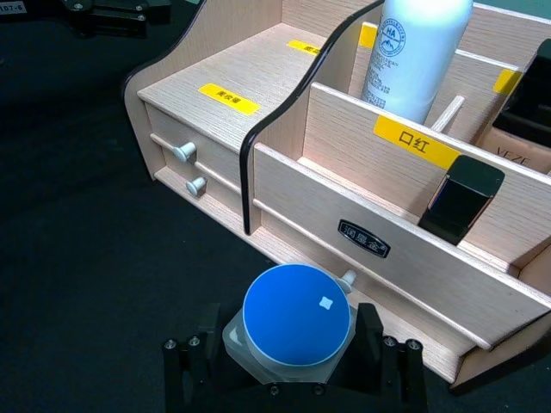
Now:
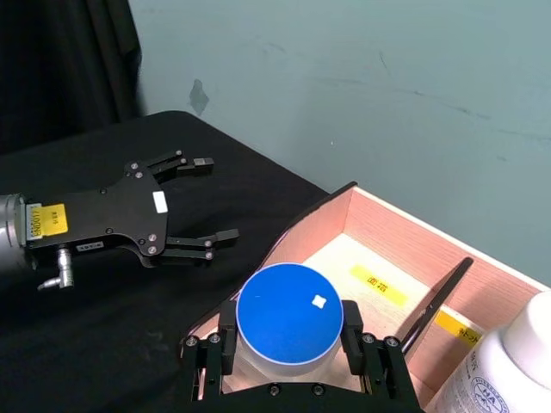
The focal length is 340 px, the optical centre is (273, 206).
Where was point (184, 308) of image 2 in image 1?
hidden
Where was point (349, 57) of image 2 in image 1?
out of view
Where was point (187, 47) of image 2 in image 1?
out of view
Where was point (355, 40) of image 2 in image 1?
out of view
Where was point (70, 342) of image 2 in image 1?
[24, 154]
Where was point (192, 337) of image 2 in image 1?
on the gripper
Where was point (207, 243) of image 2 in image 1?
[138, 8]
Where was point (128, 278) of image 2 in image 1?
[77, 106]
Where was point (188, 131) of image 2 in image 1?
out of view
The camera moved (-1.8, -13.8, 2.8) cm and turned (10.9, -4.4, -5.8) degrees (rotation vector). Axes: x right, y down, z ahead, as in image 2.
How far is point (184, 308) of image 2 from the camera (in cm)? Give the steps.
Same point in image 1: hidden, so can't triangulate
Depth by eye ≈ 35.1 cm
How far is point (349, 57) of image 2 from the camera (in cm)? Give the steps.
Same point in image 1: out of view, so can't triangulate
Depth by eye ≈ 41.1 cm
